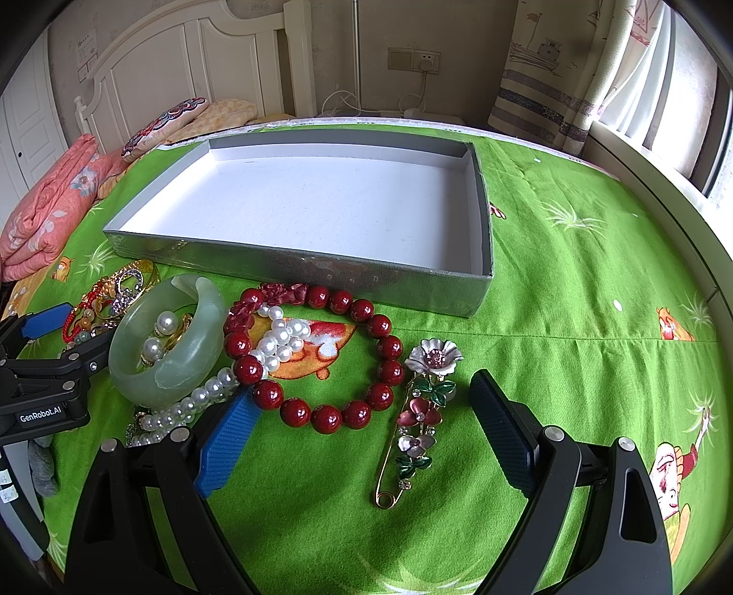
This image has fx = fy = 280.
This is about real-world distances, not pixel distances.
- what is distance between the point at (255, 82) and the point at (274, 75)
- Approximately 3.1 inches.
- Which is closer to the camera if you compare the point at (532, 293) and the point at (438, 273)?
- The point at (438, 273).
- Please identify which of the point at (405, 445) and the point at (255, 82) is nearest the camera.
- The point at (405, 445).
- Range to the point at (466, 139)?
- Approximately 11.5 inches.
